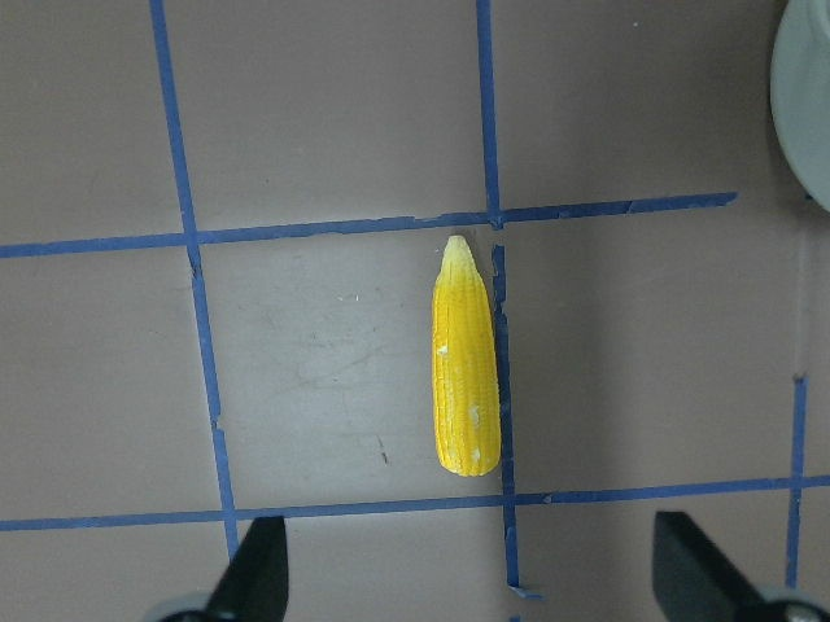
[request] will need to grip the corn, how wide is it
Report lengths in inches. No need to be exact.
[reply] ~2 in
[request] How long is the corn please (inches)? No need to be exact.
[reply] ~7 in
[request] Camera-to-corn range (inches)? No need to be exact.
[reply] ~17 in
